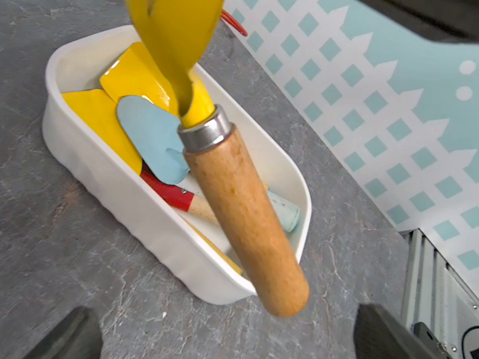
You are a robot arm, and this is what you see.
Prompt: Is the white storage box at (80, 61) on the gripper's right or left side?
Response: left

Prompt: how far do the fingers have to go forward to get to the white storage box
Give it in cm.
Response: roughly 20.7 centimetres

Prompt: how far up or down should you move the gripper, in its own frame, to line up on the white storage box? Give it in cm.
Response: 1.6 centimetres up

